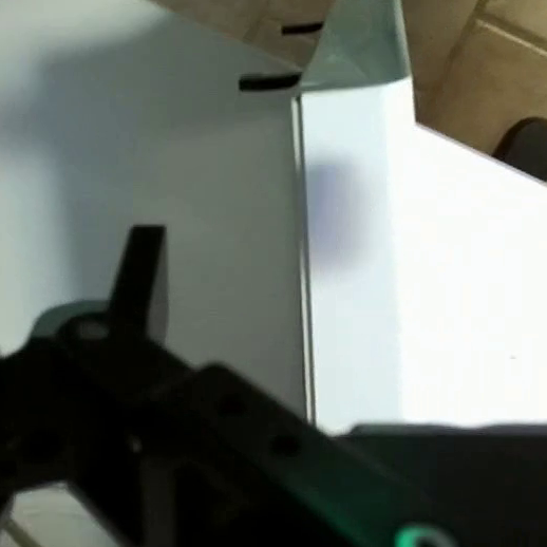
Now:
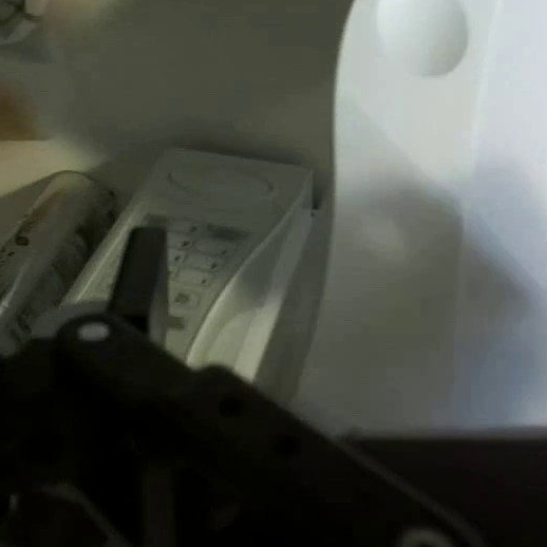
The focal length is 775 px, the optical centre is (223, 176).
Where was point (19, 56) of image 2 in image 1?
out of view
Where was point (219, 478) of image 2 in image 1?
on the gripper
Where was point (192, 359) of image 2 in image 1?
out of view
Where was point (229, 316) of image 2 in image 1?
out of view
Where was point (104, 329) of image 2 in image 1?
on the gripper
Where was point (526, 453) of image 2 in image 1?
on the gripper
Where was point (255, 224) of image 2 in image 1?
out of view
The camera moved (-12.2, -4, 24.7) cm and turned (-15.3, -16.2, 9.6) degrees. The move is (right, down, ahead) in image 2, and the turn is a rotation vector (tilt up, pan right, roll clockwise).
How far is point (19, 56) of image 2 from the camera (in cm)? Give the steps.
Same point in image 1: out of view, so can't triangulate
Estimated depth ≈ 49.4 cm
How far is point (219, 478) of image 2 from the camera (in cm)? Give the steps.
Same point in image 1: it moves with the camera, so can't triangulate
Estimated depth ≈ 8.3 cm
